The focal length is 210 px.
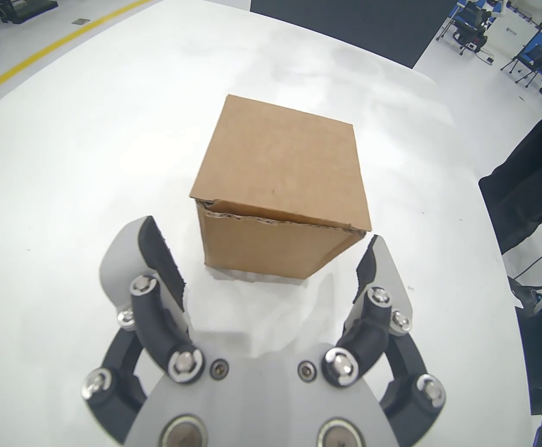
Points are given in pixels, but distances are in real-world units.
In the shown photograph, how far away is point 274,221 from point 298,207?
0.040 ft

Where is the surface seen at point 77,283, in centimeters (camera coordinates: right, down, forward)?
(-13.3, 4.1, 12.9)

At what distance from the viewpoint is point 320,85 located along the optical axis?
1.033 feet

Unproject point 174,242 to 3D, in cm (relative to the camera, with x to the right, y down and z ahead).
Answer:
(-7.5, 1.4, 15.7)

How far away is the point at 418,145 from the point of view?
0.291m

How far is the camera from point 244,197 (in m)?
0.089

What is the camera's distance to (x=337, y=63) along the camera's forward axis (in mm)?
366

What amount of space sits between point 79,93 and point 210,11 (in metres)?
0.333

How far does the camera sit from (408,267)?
0.188 m

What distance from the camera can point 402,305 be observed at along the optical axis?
0.083 metres

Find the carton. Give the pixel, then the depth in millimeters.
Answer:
(280, 190), 95 millimeters

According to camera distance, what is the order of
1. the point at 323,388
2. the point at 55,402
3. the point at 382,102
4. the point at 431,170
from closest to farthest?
the point at 323,388, the point at 55,402, the point at 431,170, the point at 382,102

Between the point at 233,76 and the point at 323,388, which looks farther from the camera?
the point at 233,76

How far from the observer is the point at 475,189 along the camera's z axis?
0.889 ft

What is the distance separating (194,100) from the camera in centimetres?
24.0

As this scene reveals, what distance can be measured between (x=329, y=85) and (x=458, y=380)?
38.3 centimetres

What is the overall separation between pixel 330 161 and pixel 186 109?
202 millimetres

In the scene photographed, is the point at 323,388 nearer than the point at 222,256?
Yes
